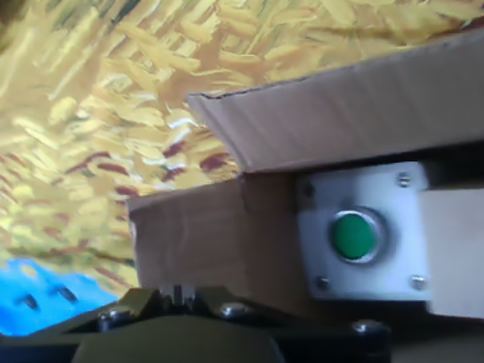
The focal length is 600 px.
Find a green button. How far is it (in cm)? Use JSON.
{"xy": [356, 240], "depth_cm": 30.9}
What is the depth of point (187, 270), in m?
0.276
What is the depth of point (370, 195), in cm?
31.4
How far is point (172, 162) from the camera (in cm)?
47.8
